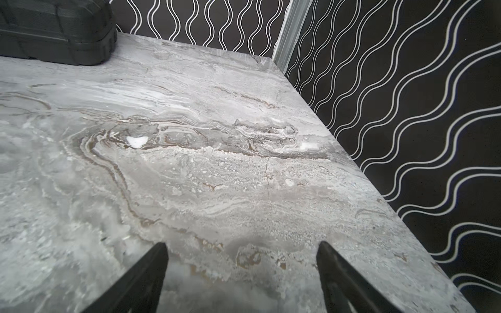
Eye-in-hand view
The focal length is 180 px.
the black case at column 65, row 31 less than 63cm from the end effector fingertips
Format: JSON
Answer:
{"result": true}
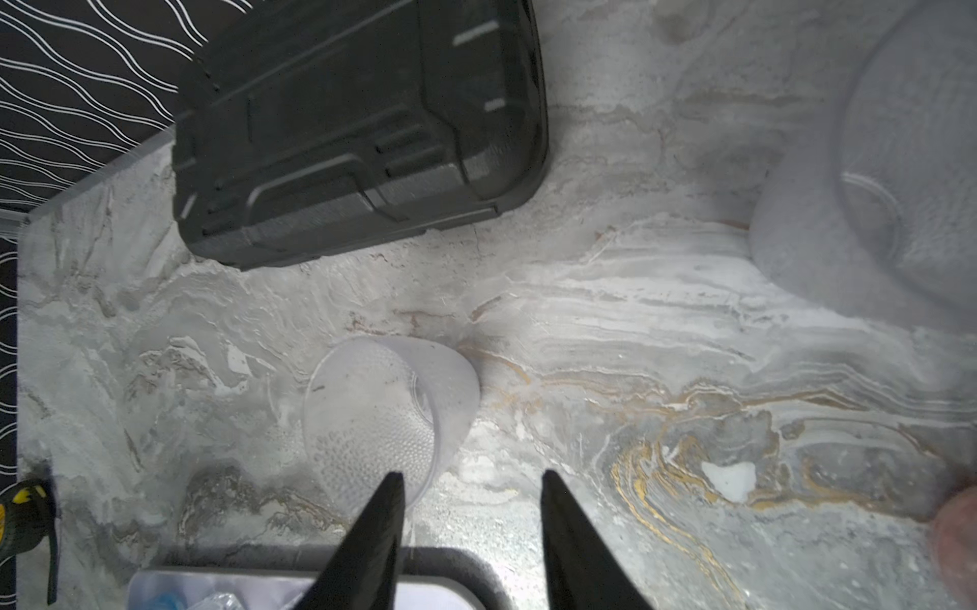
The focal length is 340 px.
the black case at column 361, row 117 less than 30cm from the end effector fingertips
Format: JSON
Answer:
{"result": true}
